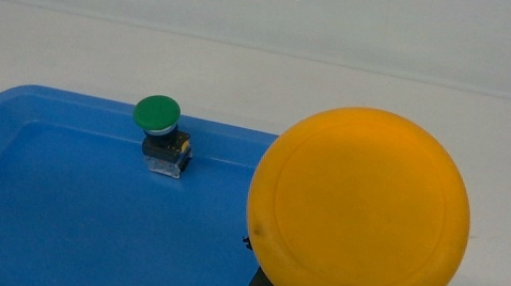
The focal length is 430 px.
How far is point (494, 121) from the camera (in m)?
0.490
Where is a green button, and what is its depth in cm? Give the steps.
Pixel: (157, 112)
Edge pixels: (134, 113), (180, 113)
Size in the image = 180 - 134 = 46 px
Real size ≈ 3.7 cm
Distance from the camera = focal length * real size / size in the image = 430 * 3.7 / 46 = 34.6 cm
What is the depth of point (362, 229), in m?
0.068
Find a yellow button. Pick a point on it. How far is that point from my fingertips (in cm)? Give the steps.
Where the fingertips would meet: at (337, 263), depth ≈ 10.1 cm
Yellow button: at (359, 211), depth ≈ 6.9 cm
Ahead = object depth - fingertip depth = 6.9 - 10.1 = -3.2 cm
Right of the fingertips ≈ 0.1 cm
Down from the fingertips ≈ -1.6 cm
Straight-line distance = sqrt(ahead^2 + right^2 + down^2) = sqrt((-3.2)^2 + 0.1^2 + (-1.6)^2) = 3.6 cm
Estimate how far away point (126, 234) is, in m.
0.361
